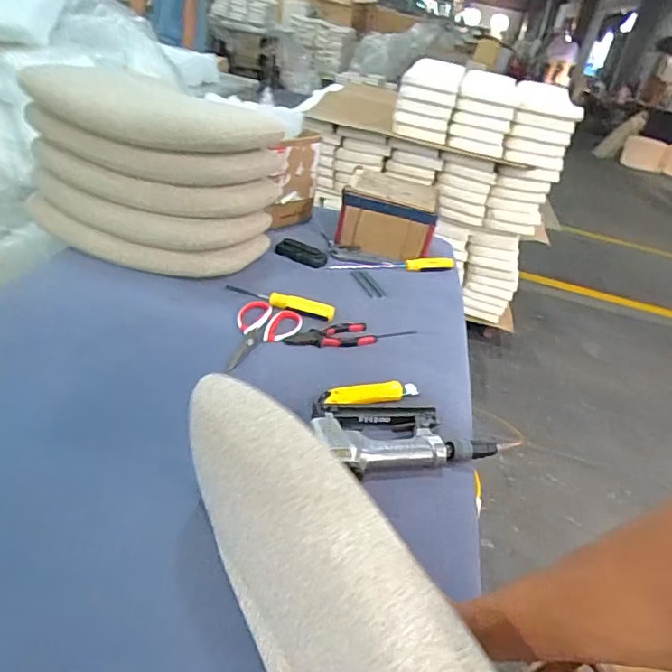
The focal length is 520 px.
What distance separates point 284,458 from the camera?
0.360 meters

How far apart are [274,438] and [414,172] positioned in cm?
200.5

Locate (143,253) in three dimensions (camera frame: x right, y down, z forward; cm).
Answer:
(-33.9, -14.5, 91.4)

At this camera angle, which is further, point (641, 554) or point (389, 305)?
point (389, 305)

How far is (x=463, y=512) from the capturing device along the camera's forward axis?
0.625 metres

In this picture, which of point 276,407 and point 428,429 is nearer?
point 276,407

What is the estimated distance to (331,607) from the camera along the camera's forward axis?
0.313 metres

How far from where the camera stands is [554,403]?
2203mm

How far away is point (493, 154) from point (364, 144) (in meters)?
0.524

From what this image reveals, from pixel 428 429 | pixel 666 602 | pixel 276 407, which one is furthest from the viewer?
pixel 428 429

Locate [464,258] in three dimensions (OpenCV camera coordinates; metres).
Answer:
(0.584, -0.350, 2.359)

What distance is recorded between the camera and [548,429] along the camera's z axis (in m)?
2.036

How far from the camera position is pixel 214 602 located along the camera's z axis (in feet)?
1.531

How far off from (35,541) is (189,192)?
558 millimetres

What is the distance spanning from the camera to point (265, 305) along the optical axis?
89.9 centimetres

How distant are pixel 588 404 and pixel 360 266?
62.78 inches

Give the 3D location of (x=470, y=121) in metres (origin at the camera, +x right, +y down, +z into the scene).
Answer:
(0.519, -0.829, 2.011)

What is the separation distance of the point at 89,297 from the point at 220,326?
219 mm

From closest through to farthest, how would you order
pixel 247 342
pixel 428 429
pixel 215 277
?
pixel 428 429, pixel 247 342, pixel 215 277

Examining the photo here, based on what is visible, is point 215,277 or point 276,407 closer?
point 276,407

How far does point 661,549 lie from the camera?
30.2cm

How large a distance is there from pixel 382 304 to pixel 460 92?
1.389 meters

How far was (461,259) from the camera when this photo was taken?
7.716 feet
